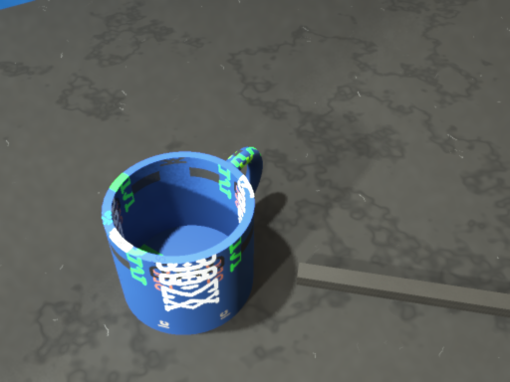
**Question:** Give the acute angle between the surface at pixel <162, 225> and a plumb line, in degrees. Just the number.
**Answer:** 2

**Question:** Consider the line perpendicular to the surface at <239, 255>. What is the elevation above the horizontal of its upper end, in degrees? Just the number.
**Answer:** 0

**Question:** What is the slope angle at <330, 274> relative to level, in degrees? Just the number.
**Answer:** 0

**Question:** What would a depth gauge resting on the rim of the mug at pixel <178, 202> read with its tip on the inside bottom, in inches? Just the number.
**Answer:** 2.3

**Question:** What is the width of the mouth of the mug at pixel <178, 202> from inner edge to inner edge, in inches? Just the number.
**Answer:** 2.8

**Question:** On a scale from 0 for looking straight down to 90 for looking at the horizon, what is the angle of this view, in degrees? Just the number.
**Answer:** 44

